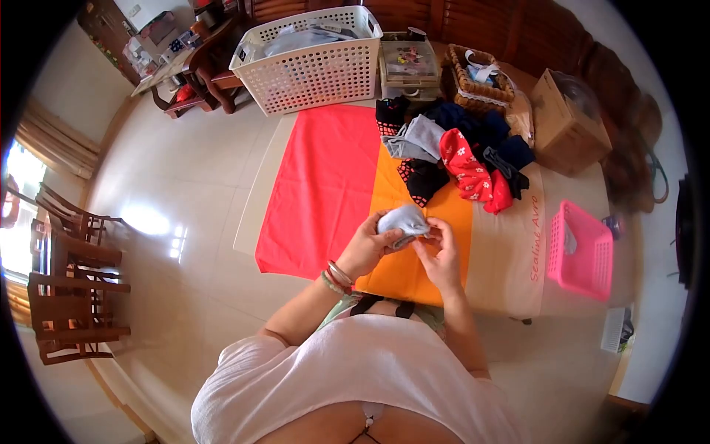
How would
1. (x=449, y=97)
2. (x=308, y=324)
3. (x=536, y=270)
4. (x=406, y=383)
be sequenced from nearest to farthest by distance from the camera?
(x=406, y=383), (x=308, y=324), (x=536, y=270), (x=449, y=97)

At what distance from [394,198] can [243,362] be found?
16.17 inches

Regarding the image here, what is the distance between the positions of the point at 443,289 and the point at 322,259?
241 mm

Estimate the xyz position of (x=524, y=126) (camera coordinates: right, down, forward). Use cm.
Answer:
(46.0, -26.9, 40.6)

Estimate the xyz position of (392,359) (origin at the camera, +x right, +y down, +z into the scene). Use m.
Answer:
(0.055, 0.156, 0.239)

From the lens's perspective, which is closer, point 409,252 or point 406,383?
point 406,383

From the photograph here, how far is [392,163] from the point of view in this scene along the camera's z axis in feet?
1.602

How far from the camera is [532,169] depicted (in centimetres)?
45.1

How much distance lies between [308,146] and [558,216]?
651mm

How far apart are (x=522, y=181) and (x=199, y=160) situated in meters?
1.623

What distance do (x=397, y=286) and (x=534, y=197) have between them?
43.7cm

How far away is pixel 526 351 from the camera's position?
0.592 meters

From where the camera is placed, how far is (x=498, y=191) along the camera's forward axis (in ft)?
1.307

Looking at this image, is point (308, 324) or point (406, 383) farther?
point (308, 324)

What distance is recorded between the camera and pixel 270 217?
48.9 cm

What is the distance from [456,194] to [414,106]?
0.242 meters

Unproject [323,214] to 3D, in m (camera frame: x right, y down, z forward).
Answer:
(-0.050, -0.033, 0.474)

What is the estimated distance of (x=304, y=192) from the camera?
0.488 metres

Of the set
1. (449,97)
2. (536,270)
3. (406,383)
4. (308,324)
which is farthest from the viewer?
(449,97)

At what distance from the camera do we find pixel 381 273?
43.6 cm

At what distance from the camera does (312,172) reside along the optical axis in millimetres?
497

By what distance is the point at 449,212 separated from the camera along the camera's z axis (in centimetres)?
45.1
